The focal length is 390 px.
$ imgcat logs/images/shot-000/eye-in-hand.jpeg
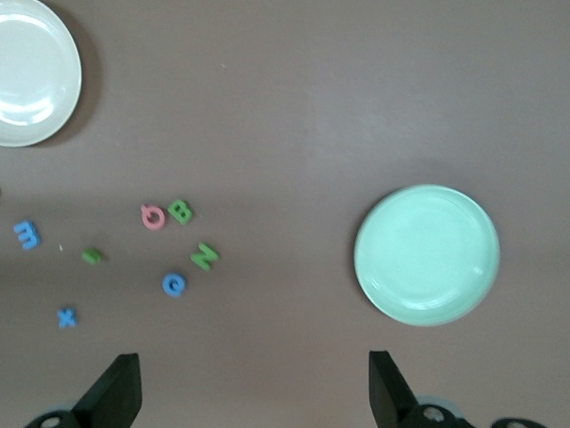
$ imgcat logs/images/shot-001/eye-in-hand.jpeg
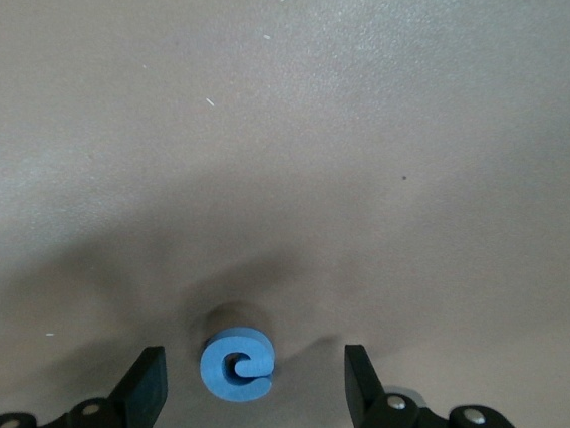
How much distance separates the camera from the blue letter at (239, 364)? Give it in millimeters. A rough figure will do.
Roughly 163 mm.
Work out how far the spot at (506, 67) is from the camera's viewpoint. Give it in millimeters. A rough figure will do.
It's 148 mm away.
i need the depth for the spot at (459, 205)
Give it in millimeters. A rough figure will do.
157 mm, roughly.
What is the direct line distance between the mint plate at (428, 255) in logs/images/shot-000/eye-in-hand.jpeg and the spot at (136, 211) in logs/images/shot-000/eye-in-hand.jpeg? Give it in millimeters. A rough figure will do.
Roughly 425 mm in a straight line.
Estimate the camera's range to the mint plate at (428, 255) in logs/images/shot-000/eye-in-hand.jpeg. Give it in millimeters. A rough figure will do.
Somewhere near 562 mm.
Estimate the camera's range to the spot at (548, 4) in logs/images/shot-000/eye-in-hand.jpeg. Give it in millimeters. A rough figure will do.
That's 521 mm.
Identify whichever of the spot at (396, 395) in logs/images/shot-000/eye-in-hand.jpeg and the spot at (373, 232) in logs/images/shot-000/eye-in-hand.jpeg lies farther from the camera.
the spot at (373, 232) in logs/images/shot-000/eye-in-hand.jpeg
